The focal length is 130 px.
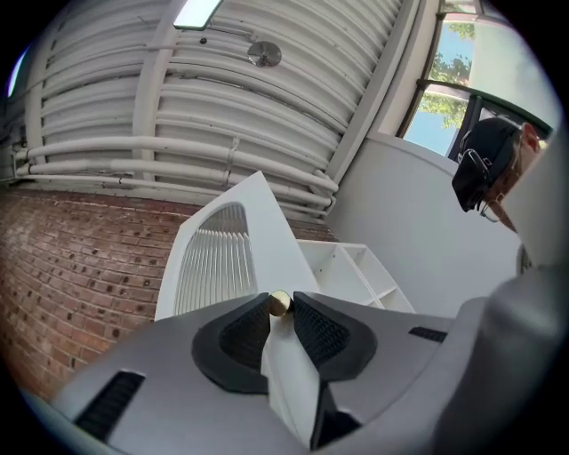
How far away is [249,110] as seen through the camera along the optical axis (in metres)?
0.926

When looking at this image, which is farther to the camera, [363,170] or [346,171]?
[346,171]

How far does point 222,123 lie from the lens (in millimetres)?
928

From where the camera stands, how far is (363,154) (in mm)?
1184

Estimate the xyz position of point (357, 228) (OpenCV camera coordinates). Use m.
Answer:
(0.720, 0.011, 1.200)

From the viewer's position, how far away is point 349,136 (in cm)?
118.4

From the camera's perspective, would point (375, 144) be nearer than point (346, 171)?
Yes

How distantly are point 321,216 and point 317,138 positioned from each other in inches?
36.04

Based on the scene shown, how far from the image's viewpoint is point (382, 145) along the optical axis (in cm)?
98.3

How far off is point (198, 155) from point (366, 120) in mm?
1543

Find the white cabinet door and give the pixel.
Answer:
(214,267)

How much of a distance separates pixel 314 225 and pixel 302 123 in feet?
3.481

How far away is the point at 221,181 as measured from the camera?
2.889ft

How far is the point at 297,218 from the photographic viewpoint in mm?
1440

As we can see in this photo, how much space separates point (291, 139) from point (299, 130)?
12.5 cm

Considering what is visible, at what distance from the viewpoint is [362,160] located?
1197mm

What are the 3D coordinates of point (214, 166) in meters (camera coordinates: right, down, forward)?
(-0.621, -0.554, 1.075)

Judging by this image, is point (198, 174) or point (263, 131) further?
point (263, 131)
